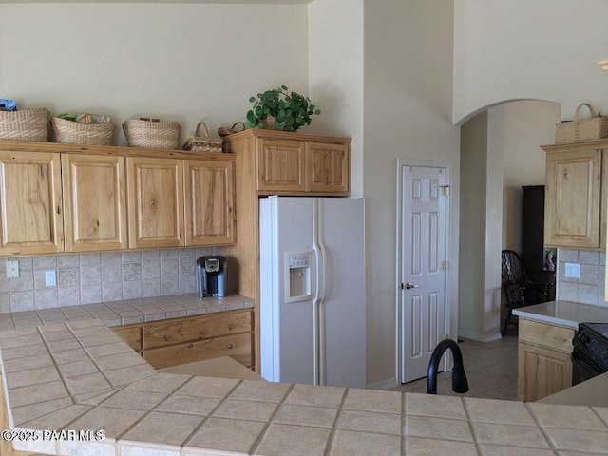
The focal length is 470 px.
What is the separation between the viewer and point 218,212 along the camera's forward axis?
3.79 meters

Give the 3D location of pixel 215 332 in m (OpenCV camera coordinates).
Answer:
(-0.67, 0.79, 3.52)

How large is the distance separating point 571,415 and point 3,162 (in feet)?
10.8

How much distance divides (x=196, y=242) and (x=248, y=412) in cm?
275

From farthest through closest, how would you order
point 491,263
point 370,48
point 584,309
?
point 491,263 → point 370,48 → point 584,309

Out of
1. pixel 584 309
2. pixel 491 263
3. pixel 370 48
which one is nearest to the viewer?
pixel 584 309

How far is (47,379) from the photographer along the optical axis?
1.29 m

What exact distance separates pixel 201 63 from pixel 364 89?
1.40 m

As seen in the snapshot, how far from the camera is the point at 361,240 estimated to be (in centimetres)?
385

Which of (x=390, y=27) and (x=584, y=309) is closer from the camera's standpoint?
(x=584, y=309)

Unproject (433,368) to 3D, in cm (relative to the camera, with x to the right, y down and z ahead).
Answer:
(38, 41, 137)

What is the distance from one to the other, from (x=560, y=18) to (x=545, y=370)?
2.66 metres

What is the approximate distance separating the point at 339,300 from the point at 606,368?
1842 millimetres

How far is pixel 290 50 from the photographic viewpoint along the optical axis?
14.4 feet

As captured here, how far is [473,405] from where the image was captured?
1.12 m

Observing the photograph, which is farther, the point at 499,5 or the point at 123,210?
the point at 499,5

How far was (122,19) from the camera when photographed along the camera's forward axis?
3686mm

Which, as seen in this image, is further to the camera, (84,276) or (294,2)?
(294,2)

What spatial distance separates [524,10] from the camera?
390 cm

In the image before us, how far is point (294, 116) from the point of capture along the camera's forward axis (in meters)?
3.76

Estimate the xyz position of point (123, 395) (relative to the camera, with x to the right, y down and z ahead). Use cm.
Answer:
(-45, 42, 118)

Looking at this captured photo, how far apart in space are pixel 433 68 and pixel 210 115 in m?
2.11

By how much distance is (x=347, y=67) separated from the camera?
4086 millimetres
